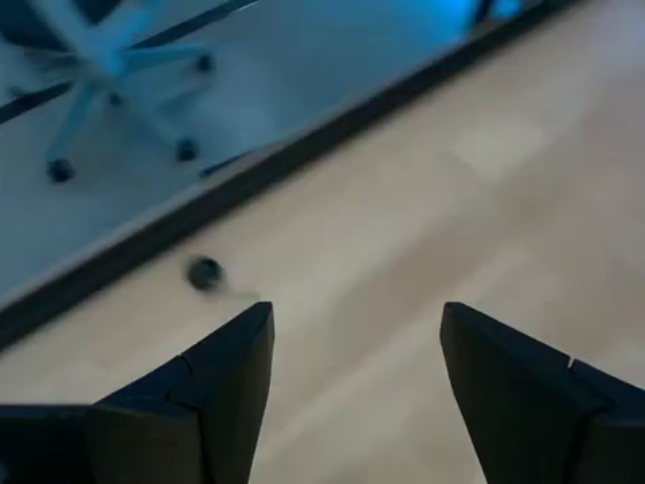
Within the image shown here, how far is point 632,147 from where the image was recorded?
15.46 inches

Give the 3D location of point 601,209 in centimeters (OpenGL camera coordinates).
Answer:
(22.6, 2.7, -35.9)

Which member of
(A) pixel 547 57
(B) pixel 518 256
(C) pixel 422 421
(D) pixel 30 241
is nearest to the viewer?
(C) pixel 422 421

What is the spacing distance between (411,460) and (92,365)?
21.0 centimetres

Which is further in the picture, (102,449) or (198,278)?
(198,278)

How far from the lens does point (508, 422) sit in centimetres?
6.6

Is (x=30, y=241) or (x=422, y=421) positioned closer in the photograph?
(x=422, y=421)

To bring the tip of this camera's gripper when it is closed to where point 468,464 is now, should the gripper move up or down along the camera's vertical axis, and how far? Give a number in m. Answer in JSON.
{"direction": "down", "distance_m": 0.021}

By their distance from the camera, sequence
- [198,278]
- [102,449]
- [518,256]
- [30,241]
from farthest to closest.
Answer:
[30,241] → [518,256] → [198,278] → [102,449]

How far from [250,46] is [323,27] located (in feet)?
0.805

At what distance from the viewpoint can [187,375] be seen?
0.216 feet

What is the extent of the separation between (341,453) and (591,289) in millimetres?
218

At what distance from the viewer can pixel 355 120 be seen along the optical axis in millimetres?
376

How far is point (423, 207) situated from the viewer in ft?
1.140

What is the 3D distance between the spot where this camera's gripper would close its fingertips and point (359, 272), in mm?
210

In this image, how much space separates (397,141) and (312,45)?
1112mm

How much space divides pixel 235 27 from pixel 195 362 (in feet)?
4.922

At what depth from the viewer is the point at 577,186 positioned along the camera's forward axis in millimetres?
368

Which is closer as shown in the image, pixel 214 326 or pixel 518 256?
pixel 214 326

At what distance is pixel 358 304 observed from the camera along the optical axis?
0.307 m

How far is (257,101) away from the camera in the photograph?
122.0cm

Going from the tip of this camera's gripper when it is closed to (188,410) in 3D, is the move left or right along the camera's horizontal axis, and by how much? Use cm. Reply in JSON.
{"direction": "left", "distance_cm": 2.4}

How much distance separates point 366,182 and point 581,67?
26.4 cm

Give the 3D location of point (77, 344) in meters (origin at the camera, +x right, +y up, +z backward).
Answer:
(-0.162, -0.068, -0.279)

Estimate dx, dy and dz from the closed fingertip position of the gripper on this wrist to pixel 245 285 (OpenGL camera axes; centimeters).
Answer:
(-6.1, -1.1, -19.7)

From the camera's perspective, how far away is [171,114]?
1177 mm

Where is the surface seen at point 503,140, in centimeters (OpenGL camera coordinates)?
(15.8, 8.9, -38.6)
